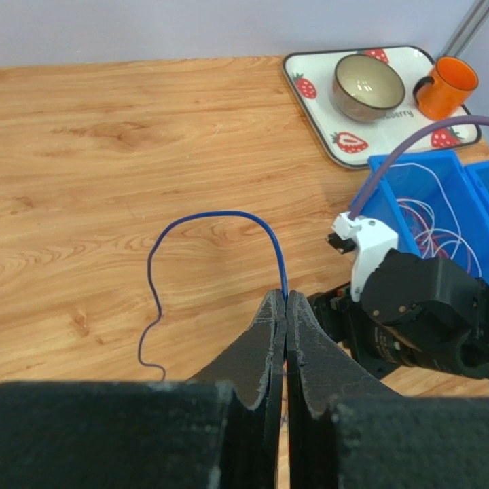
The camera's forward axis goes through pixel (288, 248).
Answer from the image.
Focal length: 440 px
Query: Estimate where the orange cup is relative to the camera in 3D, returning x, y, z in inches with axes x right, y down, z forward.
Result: 11.0, -11.3, 31.2
